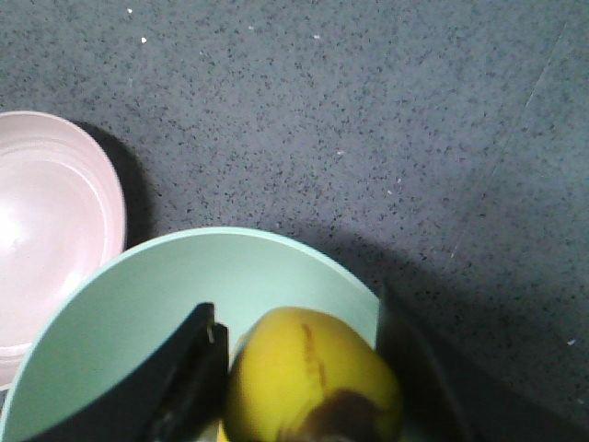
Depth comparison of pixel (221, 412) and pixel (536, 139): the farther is pixel (536, 139).
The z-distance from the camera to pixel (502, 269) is 281 mm.
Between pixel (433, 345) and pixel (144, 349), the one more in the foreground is pixel (433, 345).
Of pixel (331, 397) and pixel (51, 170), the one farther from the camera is pixel (51, 170).
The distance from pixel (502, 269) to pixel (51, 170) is 322 mm.
